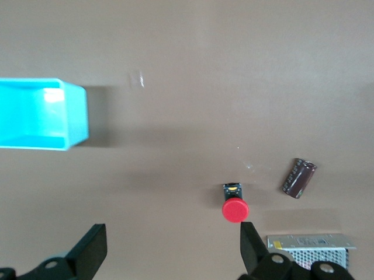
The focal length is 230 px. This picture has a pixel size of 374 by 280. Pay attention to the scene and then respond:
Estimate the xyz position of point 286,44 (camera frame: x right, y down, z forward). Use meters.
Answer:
(0.151, -0.152, 0.349)

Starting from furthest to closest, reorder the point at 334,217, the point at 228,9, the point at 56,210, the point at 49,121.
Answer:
the point at 56,210, the point at 49,121, the point at 334,217, the point at 228,9

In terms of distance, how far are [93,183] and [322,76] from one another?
43.8cm

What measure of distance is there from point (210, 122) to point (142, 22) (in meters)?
0.20

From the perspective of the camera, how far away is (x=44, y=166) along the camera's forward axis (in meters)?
0.44

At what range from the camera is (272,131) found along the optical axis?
0.37 m

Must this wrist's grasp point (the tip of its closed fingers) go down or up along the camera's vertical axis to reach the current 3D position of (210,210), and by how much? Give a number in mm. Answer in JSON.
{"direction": "down", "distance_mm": 61}

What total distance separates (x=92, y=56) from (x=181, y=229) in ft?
1.15

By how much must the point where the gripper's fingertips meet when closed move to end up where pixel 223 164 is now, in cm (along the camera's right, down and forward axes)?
(7.2, -2.4, 22.9)

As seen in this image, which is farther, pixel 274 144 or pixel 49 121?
pixel 49 121

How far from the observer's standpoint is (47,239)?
464 millimetres

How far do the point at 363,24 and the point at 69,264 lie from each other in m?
0.45

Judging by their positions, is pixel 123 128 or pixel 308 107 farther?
pixel 123 128

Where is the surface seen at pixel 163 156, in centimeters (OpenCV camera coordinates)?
(-4.4, 2.5, 40.4)

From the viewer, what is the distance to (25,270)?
0.48m

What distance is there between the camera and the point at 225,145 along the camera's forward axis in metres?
0.39

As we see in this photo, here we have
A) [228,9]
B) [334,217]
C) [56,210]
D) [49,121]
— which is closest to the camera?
[228,9]

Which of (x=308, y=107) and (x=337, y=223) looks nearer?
(x=308, y=107)

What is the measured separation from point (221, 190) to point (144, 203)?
14.6 cm

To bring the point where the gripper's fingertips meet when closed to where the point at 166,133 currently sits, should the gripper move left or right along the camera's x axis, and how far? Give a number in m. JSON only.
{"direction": "left", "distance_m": 0.028}

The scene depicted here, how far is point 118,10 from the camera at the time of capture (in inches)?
14.59

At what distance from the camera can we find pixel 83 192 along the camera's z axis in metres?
0.44

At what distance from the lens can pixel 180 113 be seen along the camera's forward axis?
15.25 inches

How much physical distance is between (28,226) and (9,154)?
15.5cm

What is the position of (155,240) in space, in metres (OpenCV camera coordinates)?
(-0.065, 0.188, 0.435)

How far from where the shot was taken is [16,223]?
1.532 feet

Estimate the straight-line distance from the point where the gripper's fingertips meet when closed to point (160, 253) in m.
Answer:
0.32
